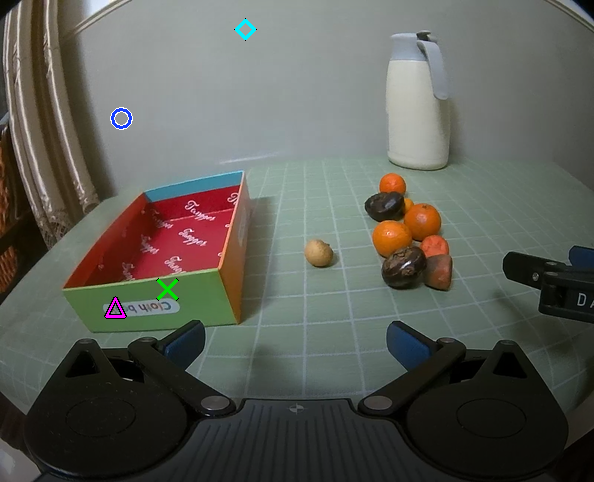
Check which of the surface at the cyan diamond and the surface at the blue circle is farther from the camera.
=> The surface at the blue circle, by depth.
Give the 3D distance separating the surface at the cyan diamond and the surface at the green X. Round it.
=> Looks like 23 in.
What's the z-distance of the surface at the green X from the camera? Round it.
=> 8 in, roughly.
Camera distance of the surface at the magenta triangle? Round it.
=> About 8 in.
